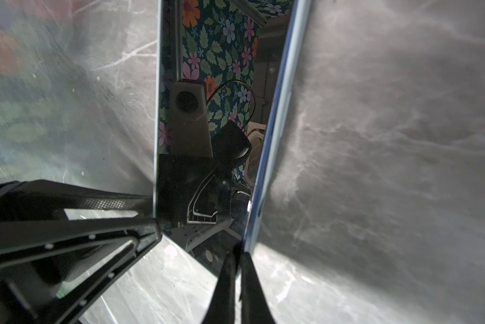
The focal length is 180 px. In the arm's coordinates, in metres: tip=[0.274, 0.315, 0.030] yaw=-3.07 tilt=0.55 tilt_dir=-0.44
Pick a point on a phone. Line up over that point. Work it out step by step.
Phone: at (229, 45)
Spot straight below the gripper: (241, 250)
Offset right in the image ~ -0.039 m
Offset up in the image ~ 0.120 m
Image right, in the arm's axes = (cos(yaw), sin(yaw)) = (cos(-3.07), sin(-3.07)) = (-0.997, -0.072)
Image up, in the arm's axes = (-sin(yaw), cos(yaw)) = (0.072, -0.997)
Move = offset right * image right + offset up * image up = -0.039 * (-0.997, -0.072) + 0.120 * (0.072, -0.997) = (0.048, -0.117) m
Target = tip + move = (0.274, 0.315) + (0.048, -0.117) = (0.322, 0.198) m
Length of the move = sqrt(0.048**2 + (-0.117)**2) = 0.126 m
Lined up to begin with (within 0.02 m)? 0.126 >= 0.02, so no
